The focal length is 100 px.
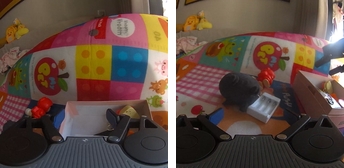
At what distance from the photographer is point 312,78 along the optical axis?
31.4 centimetres

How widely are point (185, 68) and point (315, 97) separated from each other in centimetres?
46.3

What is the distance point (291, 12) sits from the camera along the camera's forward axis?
93.3 centimetres

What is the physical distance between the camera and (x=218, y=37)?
0.889m

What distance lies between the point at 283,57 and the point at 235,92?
268 mm

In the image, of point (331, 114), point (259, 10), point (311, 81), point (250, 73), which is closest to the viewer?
point (331, 114)

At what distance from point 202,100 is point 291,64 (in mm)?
342

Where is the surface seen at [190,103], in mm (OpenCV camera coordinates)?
(-159, 45, 179)

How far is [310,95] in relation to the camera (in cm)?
21.6

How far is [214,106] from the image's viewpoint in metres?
0.192

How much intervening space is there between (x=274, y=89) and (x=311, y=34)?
61.7 cm

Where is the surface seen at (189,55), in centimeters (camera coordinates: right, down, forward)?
(-33.6, -13.9, 36.3)

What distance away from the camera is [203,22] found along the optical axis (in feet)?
2.860

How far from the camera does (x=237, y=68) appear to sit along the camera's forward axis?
0.364 m

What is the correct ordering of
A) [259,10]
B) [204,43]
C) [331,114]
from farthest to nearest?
[259,10] → [204,43] → [331,114]

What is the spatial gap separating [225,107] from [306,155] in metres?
0.189

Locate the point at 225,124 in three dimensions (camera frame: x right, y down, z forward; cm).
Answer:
(-6.2, 7.5, 15.8)

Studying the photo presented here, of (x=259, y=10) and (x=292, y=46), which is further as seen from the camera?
(x=259, y=10)

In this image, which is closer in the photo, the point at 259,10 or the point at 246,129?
the point at 246,129

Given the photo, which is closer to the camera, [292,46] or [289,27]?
[292,46]

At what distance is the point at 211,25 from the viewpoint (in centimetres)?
91.3

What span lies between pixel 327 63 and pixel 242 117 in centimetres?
43.9

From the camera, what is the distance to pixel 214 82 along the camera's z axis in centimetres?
28.0
